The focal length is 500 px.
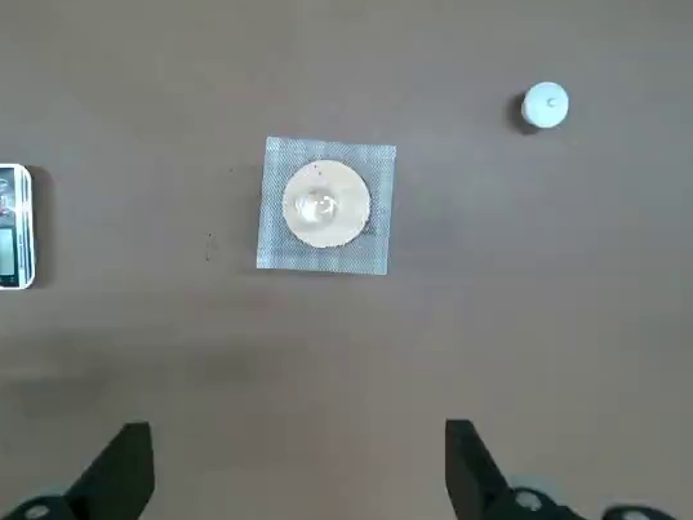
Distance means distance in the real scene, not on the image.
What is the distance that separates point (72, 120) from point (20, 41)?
0.11m

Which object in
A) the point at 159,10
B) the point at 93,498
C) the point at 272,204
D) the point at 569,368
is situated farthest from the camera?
the point at 569,368

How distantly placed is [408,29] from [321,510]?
23.71 inches

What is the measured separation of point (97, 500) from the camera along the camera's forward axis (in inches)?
4.23

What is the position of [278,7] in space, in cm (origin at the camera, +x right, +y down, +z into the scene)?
(-8.1, -30.1, 58.3)

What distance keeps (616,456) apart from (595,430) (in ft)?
0.14

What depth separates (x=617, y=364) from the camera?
63.3 cm

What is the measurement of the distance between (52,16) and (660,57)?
0.73 meters

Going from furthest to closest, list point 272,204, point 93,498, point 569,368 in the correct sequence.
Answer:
point 569,368
point 272,204
point 93,498

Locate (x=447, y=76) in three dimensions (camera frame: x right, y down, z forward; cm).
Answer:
(12.0, -22.0, 59.7)

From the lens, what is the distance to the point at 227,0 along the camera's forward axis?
0.58 metres

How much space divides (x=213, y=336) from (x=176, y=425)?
0.12 metres

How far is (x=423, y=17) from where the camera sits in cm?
59.1

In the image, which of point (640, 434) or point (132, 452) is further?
point (640, 434)

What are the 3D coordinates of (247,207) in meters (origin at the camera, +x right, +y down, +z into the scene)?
(-0.120, -0.064, 0.599)

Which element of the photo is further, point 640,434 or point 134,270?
point 640,434

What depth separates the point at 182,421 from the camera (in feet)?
2.02

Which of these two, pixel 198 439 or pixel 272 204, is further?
pixel 198 439

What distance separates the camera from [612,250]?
62.1cm

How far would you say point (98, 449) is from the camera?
0.61 metres

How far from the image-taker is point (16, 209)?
56.7 cm

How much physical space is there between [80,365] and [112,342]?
0.05 meters

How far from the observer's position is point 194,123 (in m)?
0.59
